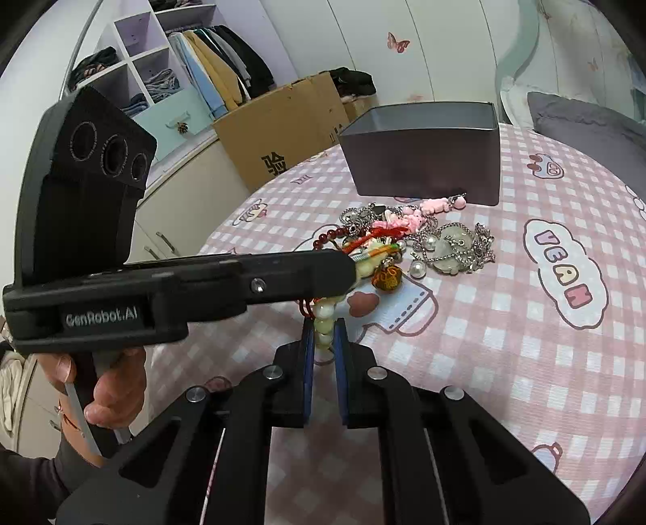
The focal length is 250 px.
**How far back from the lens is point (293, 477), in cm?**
approx. 9.2 centimeters

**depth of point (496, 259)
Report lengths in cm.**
approx. 13.6 centimeters

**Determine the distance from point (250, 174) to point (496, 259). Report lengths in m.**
approx. 1.031 meters

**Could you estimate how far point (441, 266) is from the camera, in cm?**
approx. 14.5 centimeters

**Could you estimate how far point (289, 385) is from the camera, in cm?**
approx. 7.6 centimeters

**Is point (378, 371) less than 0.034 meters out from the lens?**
no

